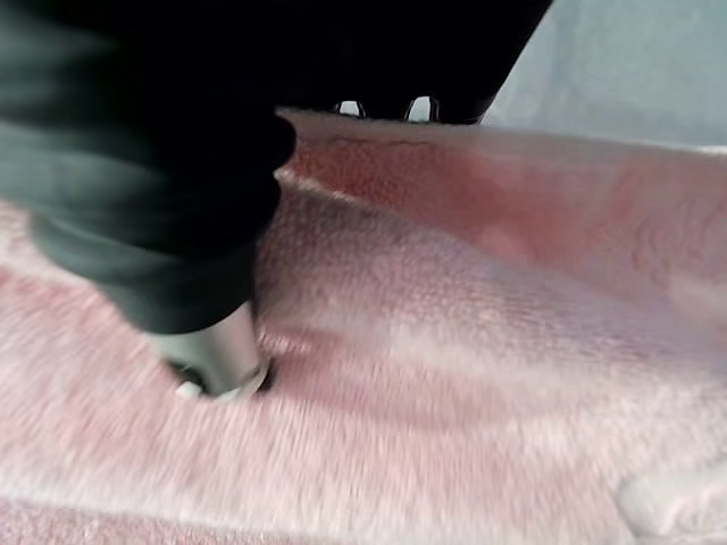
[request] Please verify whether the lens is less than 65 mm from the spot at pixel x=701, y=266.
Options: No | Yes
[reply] No
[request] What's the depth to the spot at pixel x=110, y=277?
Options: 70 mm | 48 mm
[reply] 70 mm
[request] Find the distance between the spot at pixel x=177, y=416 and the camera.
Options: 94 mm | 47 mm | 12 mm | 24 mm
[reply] 94 mm
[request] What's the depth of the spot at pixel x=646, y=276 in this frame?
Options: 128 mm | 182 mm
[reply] 128 mm
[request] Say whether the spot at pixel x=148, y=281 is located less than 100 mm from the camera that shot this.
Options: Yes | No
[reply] Yes
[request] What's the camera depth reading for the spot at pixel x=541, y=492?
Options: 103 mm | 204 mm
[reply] 103 mm
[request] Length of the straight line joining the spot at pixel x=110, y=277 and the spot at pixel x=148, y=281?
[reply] 7 mm
